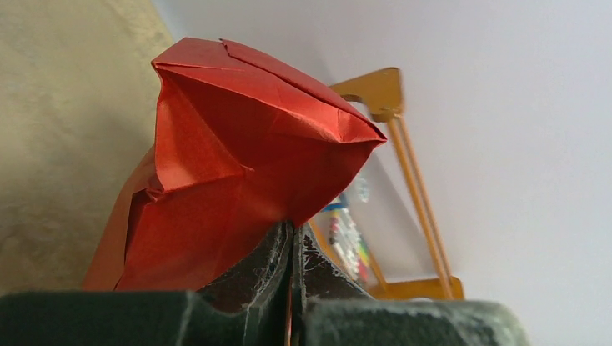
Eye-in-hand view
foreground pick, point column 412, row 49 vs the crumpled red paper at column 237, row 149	crumpled red paper at column 237, row 149
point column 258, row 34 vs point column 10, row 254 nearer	point column 10, row 254
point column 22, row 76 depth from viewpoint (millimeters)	332
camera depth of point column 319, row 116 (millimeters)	141
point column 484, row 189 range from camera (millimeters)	608
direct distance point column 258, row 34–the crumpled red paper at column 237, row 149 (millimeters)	440
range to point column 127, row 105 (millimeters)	438
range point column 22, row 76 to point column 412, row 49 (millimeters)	458
